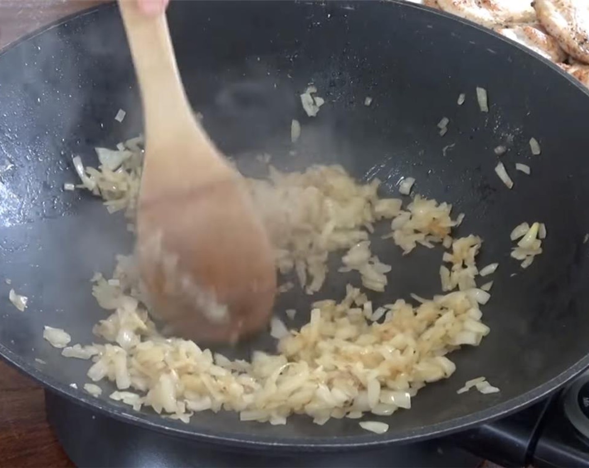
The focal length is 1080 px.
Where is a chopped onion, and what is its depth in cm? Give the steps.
Location: (112, 158)
Edge pixels: (98, 156), (129, 157)
Apparent size = √((129 - 98)² + (157 - 156)²) = 31 px
Real size ≈ 1.6 cm
Distance from the camera = focal length · real size / apparent size = 1080 · 1.6 / 31 = 55.7 cm
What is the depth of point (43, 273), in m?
0.503
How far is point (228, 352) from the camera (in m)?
0.494
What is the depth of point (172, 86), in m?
0.483
